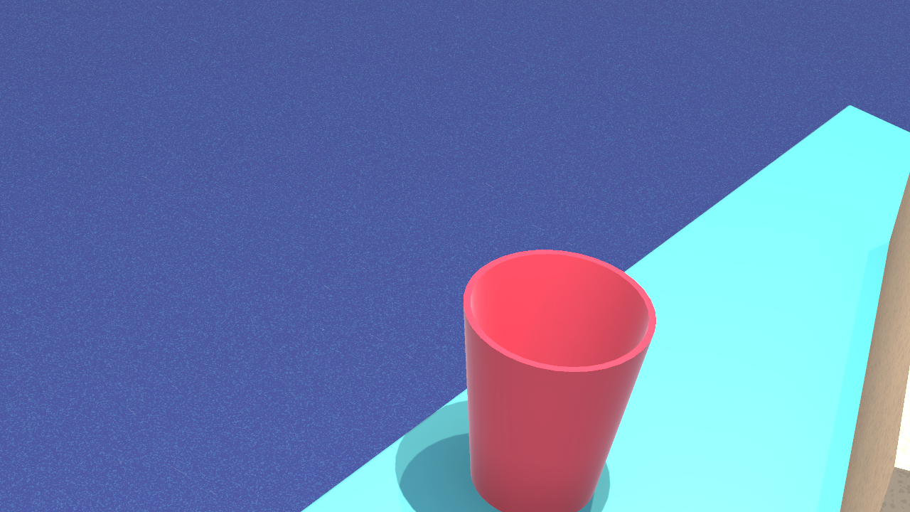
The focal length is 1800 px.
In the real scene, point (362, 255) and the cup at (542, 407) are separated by 1.74 m, point to point.
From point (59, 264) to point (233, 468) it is 0.45 m.
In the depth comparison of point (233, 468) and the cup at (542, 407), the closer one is the cup at (542, 407).
